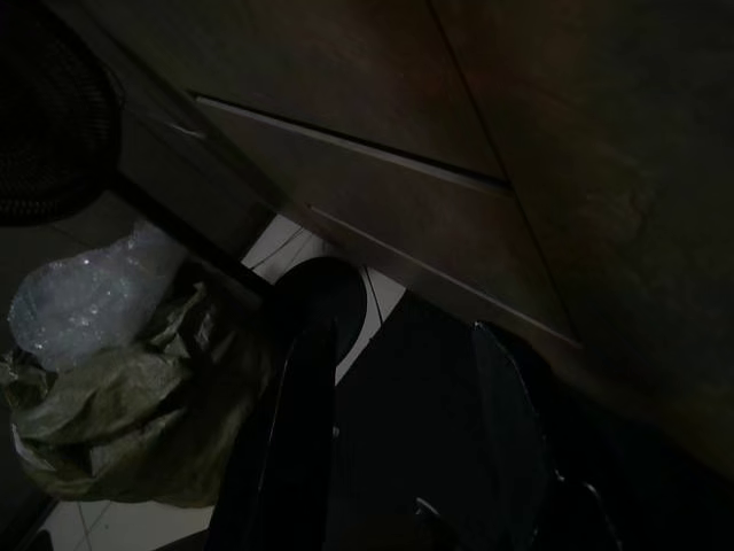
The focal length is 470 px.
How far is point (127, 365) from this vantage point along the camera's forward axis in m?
0.770

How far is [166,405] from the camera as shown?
0.793 metres

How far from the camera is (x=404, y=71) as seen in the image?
0.214 m

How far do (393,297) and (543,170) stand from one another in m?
0.779

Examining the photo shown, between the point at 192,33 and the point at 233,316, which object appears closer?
the point at 192,33

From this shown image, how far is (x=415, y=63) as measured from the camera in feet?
0.663

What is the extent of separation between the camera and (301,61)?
281 millimetres

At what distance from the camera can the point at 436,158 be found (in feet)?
0.904

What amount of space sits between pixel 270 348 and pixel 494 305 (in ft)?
1.874

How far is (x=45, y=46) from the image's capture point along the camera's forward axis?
0.567 meters

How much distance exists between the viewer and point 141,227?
2.858 feet

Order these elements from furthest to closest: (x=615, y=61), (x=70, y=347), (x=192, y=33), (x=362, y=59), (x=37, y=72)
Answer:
(x=70, y=347) > (x=37, y=72) > (x=192, y=33) > (x=362, y=59) > (x=615, y=61)

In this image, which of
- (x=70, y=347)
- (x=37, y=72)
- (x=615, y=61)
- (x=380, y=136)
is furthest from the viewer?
(x=70, y=347)

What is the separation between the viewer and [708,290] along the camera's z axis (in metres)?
0.211

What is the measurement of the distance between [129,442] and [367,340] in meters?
0.471

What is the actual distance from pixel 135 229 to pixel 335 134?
659mm

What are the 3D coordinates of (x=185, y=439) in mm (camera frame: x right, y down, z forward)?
(-327, 316, 835)

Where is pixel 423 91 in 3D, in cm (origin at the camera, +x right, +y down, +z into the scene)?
(2.7, -8.2, 21.8)

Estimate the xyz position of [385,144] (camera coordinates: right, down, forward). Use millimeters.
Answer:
(14, -81, 309)

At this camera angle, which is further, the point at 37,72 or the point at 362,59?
the point at 37,72

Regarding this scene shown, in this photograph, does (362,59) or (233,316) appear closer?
(362,59)

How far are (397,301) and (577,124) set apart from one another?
81.5 cm

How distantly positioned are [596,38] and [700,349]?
0.739 feet
